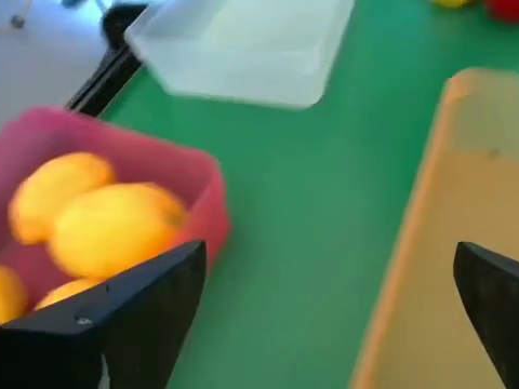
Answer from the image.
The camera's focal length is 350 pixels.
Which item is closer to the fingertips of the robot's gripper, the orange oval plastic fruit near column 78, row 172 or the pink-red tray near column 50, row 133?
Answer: orange oval plastic fruit
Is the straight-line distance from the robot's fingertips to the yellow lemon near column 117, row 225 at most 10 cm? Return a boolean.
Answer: False
